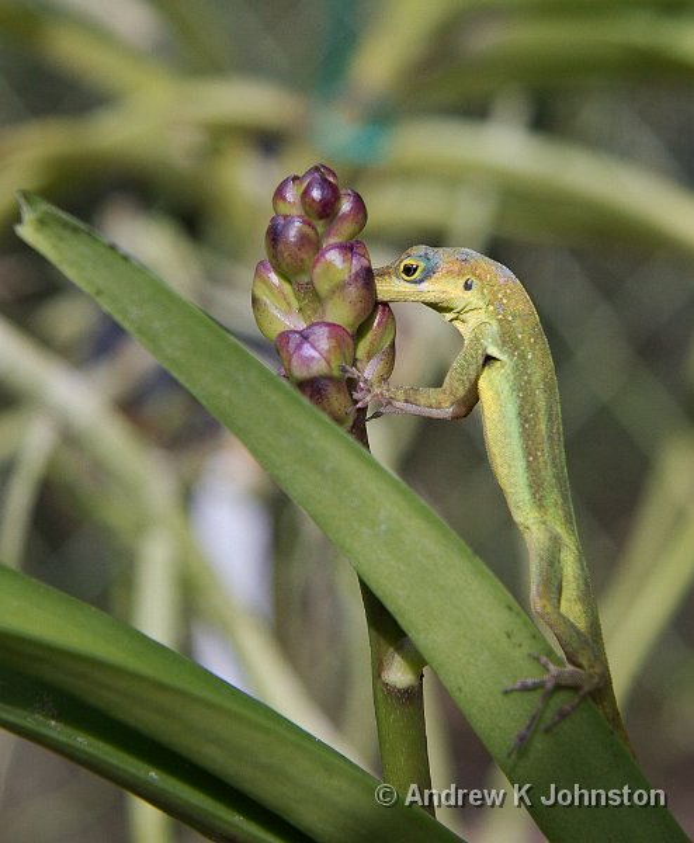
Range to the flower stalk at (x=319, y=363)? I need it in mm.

Somewhere near 286 millimeters.

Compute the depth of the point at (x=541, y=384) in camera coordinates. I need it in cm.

Close to 38 centimeters.

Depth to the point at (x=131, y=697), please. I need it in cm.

The camera is 26 centimeters from the point at (x=131, y=697).

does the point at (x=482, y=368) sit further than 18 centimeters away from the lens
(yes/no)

Yes.

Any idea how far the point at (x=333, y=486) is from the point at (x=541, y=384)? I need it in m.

It's about 0.12 meters.

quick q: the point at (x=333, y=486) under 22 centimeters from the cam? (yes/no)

No.

